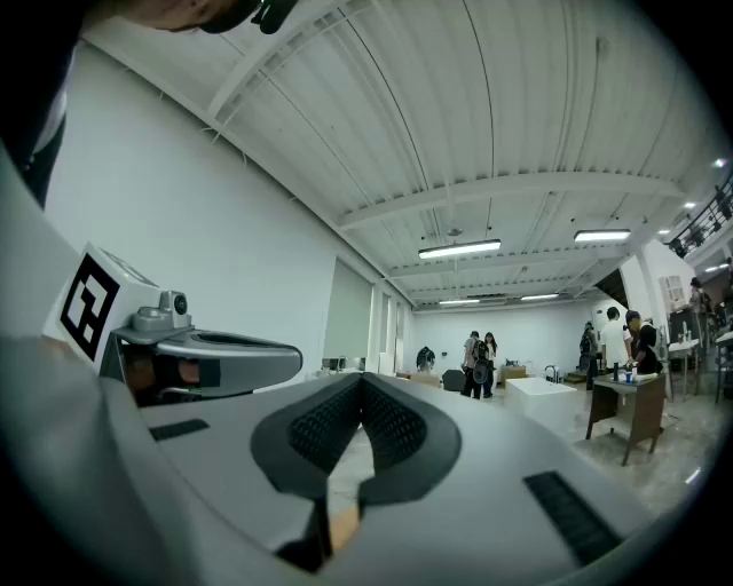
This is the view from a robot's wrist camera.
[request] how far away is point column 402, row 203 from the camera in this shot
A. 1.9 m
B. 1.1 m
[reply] A. 1.9 m
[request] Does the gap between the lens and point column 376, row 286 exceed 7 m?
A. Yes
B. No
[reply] B. No
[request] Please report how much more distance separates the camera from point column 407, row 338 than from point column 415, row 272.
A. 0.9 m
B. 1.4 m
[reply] B. 1.4 m
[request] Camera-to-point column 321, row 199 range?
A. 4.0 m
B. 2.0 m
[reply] B. 2.0 m
